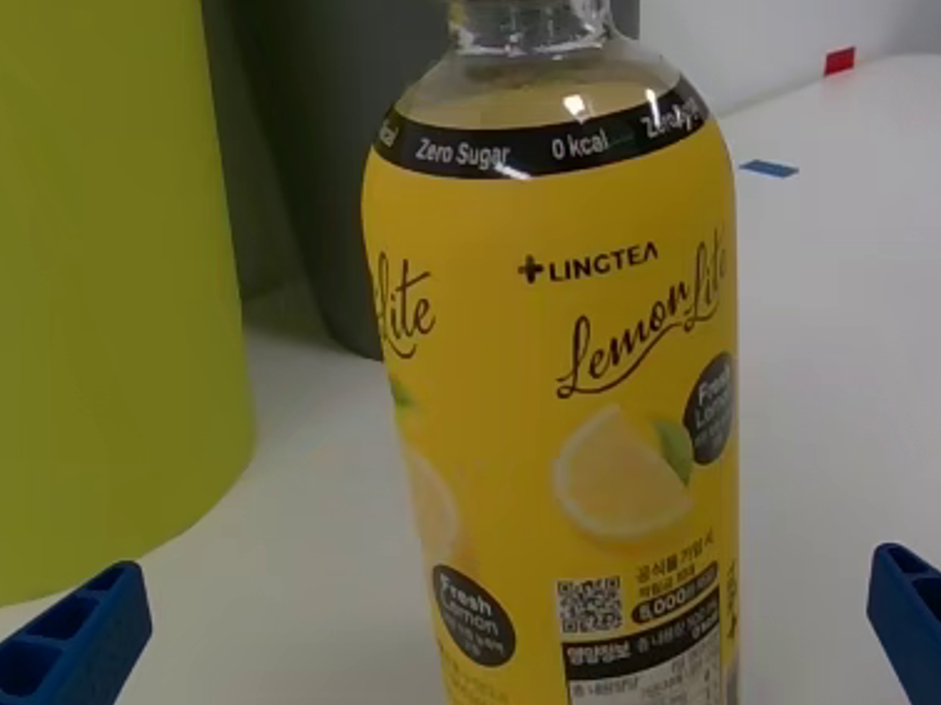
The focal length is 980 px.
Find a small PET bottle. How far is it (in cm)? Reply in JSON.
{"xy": [563, 422], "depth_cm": 15.1}
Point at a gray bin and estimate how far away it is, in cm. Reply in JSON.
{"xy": [337, 36], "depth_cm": 36.6}
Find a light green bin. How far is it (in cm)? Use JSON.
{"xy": [58, 203], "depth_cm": 27.6}
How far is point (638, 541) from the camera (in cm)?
16.3
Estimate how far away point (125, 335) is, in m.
0.306
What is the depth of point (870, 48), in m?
0.843
